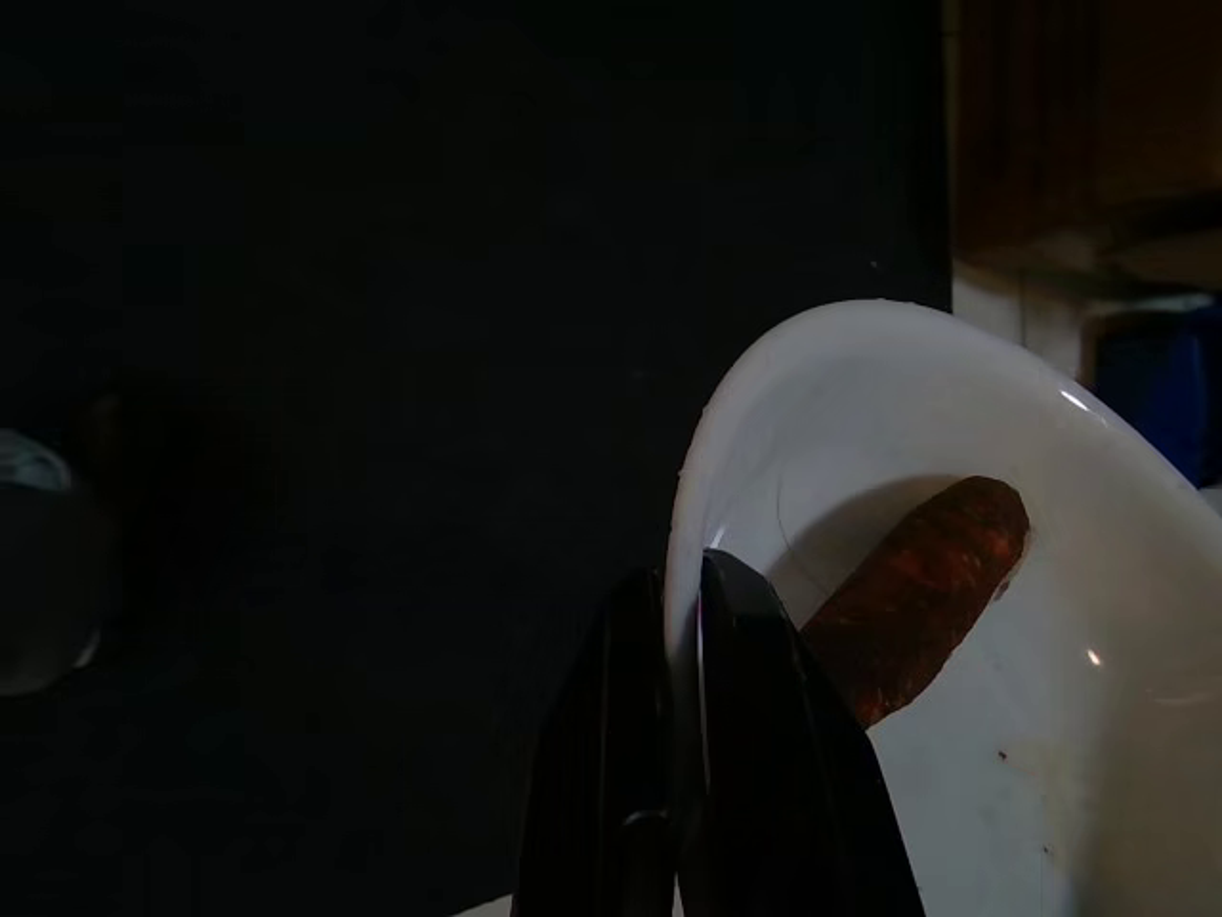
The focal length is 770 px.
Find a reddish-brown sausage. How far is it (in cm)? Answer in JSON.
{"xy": [915, 595], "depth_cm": 13.7}
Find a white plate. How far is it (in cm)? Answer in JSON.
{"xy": [993, 782], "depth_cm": 14.7}
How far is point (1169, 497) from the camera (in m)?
0.160
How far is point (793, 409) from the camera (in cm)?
13.7
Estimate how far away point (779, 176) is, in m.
0.777
